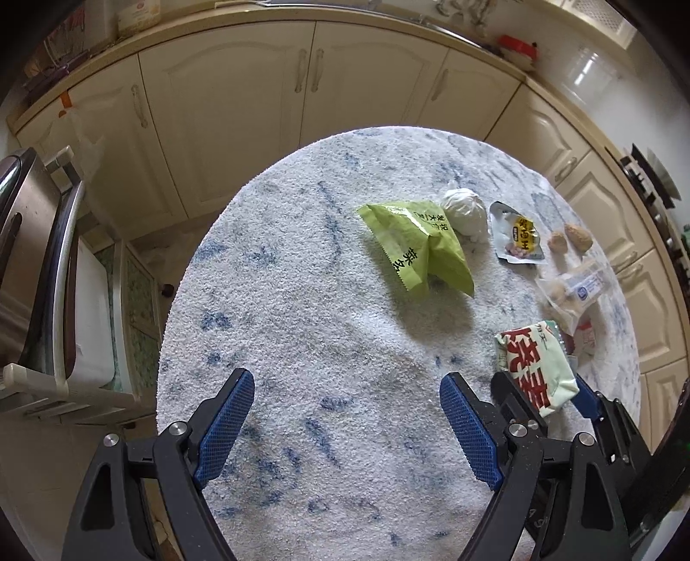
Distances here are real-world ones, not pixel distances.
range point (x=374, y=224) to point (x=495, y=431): 13.3 cm
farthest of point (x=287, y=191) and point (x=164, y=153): point (x=164, y=153)
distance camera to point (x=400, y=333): 15.3 cm
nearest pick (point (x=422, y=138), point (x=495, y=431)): point (x=495, y=431)
